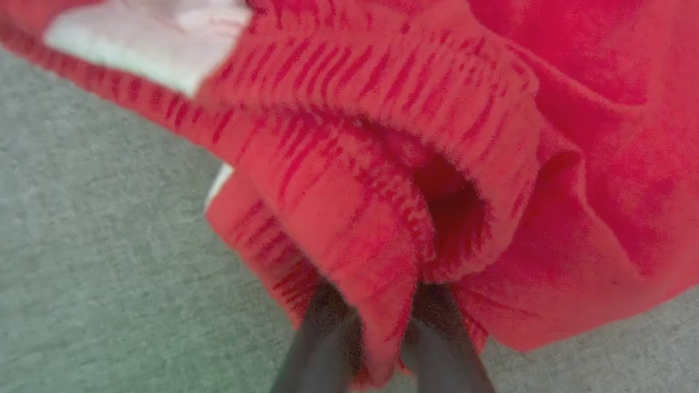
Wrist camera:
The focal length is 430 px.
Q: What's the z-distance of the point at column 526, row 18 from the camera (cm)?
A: 9.2 centimetres.
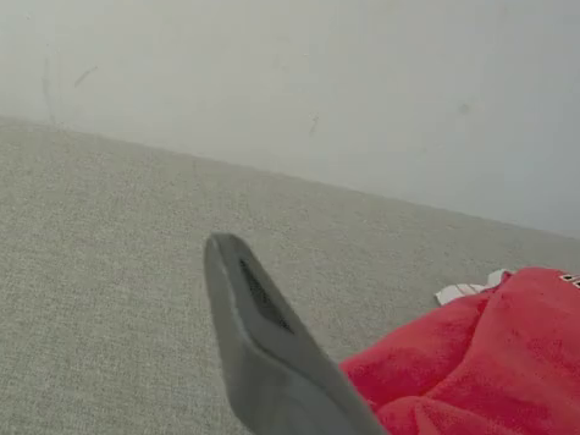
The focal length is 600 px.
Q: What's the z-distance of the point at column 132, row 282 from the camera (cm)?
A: 28.5 centimetres.
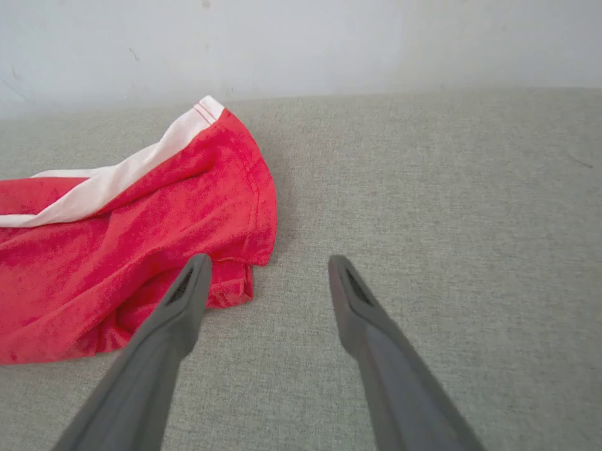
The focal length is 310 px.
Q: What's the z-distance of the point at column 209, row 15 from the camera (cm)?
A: 34.2 centimetres.
